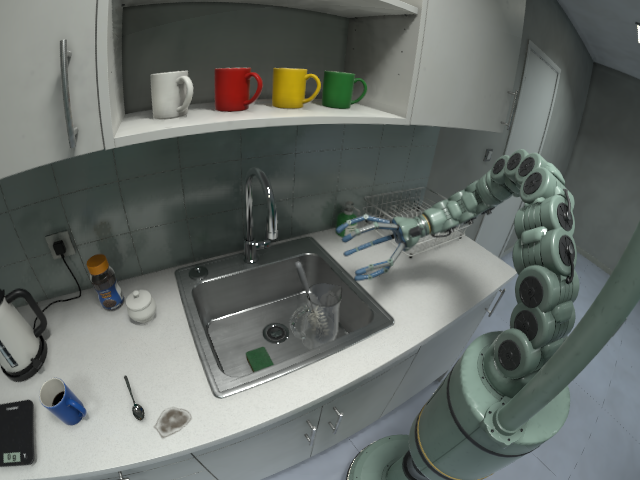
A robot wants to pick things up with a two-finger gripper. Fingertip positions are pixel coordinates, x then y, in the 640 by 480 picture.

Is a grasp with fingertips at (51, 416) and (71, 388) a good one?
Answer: Yes

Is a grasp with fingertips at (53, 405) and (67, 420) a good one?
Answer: Yes

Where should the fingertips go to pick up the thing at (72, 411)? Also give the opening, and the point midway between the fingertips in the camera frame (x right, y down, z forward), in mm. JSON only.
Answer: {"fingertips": [[53, 418], [76, 393]], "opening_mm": 87, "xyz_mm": [-548, 357, 404]}

